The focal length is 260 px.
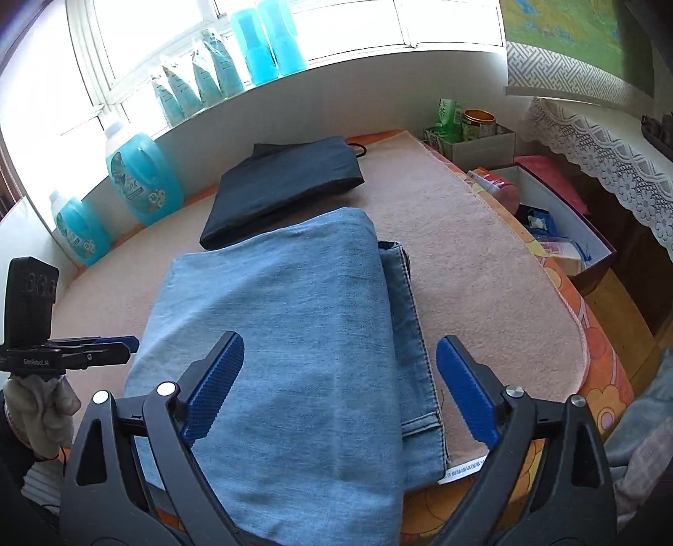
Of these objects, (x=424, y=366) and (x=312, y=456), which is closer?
(x=312, y=456)

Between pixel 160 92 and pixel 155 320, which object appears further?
pixel 160 92

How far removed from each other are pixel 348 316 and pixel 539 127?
794 mm

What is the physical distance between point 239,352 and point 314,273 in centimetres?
8.7

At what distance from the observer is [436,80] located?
0.439 m

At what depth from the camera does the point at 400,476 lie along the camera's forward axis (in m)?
0.096

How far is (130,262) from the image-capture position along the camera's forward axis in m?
0.417

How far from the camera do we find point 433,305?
0.684ft

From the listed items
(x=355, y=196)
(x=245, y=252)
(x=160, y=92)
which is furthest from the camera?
(x=160, y=92)

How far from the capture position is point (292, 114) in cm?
47.8

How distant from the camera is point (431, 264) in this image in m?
0.240

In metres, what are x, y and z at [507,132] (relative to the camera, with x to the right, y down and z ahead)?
(0.380, -0.304, 0.430)

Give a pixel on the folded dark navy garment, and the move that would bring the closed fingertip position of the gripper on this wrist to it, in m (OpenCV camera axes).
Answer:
(286,185), offset (-0.074, -0.154, 0.220)

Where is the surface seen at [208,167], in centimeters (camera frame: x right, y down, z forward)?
(-30.5, -23.6, 52.4)

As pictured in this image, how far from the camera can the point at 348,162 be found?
341mm

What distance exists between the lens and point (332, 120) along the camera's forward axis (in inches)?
19.69

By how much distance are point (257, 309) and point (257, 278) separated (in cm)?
2.7

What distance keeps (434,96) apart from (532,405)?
0.619m
